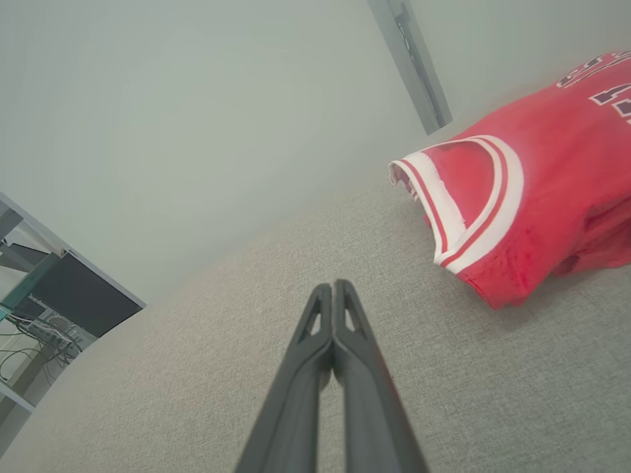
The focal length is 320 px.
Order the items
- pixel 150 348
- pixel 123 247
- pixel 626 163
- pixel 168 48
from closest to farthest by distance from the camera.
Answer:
pixel 626 163 → pixel 150 348 → pixel 168 48 → pixel 123 247

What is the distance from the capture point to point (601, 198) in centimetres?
16.1

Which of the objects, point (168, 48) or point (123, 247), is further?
point (123, 247)

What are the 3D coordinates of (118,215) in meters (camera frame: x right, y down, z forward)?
(-0.517, -0.054, 0.872)

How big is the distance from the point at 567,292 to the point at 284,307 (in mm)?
234

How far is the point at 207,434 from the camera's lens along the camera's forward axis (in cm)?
26.1

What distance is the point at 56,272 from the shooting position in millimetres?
1413

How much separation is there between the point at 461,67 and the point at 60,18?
0.801m

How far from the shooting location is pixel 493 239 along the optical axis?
0.596 ft

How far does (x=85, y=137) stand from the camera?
0.770 metres

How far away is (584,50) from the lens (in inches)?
25.92

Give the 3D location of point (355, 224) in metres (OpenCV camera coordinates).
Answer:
(0.045, -0.013, 0.368)

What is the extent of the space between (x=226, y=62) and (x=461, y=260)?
2.238 ft

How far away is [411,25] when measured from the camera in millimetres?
655

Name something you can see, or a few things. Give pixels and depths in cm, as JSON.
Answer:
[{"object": "garment", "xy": [572, 170], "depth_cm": 18.3}]

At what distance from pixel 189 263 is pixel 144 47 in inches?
20.85

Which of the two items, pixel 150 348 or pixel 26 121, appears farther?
pixel 26 121

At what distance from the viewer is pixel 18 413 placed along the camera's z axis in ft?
5.026
